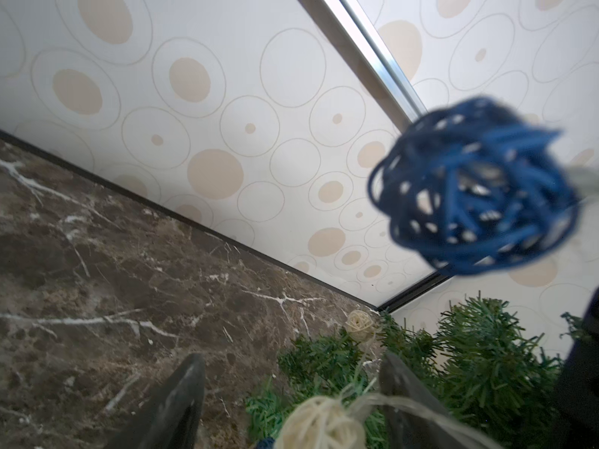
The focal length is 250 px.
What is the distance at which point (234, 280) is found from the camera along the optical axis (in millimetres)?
486

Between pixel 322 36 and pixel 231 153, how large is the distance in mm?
231

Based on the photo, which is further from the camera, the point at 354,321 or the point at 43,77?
the point at 43,77

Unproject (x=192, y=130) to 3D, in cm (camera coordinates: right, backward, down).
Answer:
(-18.3, -42.1, -15.0)

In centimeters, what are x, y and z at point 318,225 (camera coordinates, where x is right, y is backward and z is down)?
(4.7, -63.4, 0.3)

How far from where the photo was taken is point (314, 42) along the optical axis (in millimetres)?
374

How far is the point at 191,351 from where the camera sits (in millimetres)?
347

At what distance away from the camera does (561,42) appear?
17.36 inches

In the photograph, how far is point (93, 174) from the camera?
419mm

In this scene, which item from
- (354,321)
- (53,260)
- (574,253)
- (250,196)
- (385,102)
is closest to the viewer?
(354,321)

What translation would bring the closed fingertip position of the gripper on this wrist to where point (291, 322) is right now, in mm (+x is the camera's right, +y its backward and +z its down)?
(-15, -435, 144)

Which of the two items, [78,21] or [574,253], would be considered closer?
[78,21]

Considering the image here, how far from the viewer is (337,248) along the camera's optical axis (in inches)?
27.67

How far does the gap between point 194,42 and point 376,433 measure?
435 mm

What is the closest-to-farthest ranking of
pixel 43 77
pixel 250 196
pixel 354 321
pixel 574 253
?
pixel 354 321, pixel 43 77, pixel 250 196, pixel 574 253

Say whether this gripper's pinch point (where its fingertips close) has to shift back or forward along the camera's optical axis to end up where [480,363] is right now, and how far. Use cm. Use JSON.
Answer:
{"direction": "forward", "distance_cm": 8.1}

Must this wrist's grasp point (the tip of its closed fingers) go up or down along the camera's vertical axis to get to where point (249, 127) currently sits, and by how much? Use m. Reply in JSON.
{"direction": "up", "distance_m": 0.211}

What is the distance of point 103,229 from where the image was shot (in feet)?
1.181

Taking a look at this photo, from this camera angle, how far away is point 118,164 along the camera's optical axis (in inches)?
16.82

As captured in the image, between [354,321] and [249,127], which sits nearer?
[354,321]

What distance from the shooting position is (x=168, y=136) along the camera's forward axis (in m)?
0.420

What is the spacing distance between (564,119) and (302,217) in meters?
0.592

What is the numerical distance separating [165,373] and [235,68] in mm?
407

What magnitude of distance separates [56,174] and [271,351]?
0.426 m

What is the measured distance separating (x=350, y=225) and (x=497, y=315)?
47.2cm

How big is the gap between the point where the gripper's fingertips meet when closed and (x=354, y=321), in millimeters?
193

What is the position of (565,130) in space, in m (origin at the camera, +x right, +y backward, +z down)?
(0.587, -0.572, -0.194)
